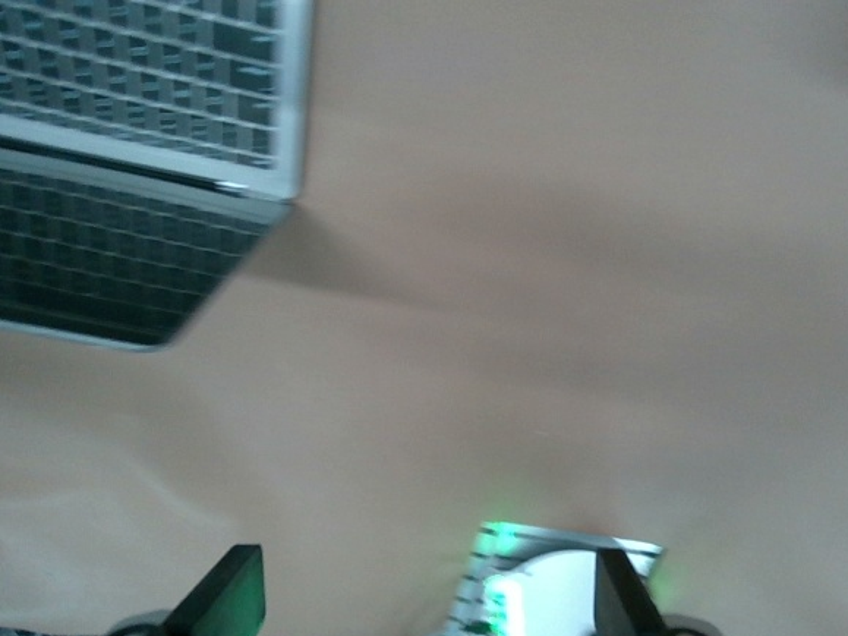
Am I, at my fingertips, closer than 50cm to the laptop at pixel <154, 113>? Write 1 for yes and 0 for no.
1
